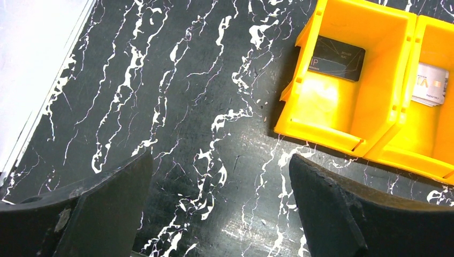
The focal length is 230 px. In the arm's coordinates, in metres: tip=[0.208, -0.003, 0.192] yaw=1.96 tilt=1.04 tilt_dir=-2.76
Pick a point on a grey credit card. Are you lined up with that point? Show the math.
Grey credit card: pixel (338, 57)
Going straight down, the gripper lands at: (219, 164)
Offset right in the image ≈ 0.176 m
Offset up in the image ≈ 0.158 m
Image right, in the arm's axes = (cos(yaw), sin(yaw)) = (cos(1.96), sin(1.96)) = (-0.379, 0.925)
Image up, in the arm's axes = (-sin(yaw), cos(yaw)) = (-0.925, -0.379)
Move = offset right × image right + offset up × image up = 0.176 × (-0.379, 0.925) + 0.158 × (-0.925, -0.379) = (-0.213, 0.103) m
New position = tip + move = (0.208, -0.003) + (-0.213, 0.103) = (-0.005, 0.100) m
Distance to move = √((-0.213)² + 0.103²) = 0.237 m
Lined up (within 0.02 m)? 0.237 ≥ 0.02, so no
